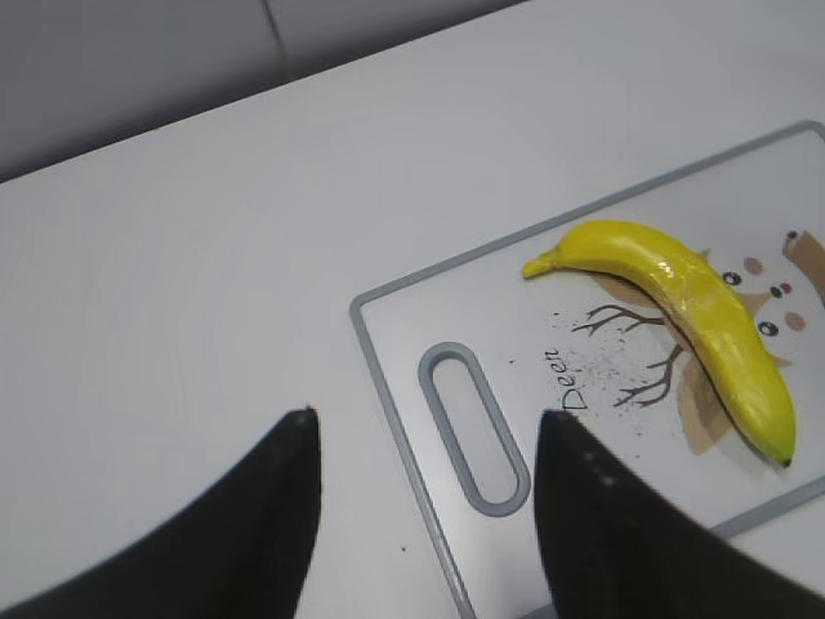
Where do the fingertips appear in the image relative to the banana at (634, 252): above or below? below
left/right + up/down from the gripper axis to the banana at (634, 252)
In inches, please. 5.2 right and 1.7 down
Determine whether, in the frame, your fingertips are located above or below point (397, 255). below
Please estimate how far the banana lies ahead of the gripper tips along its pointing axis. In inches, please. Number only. 11.0
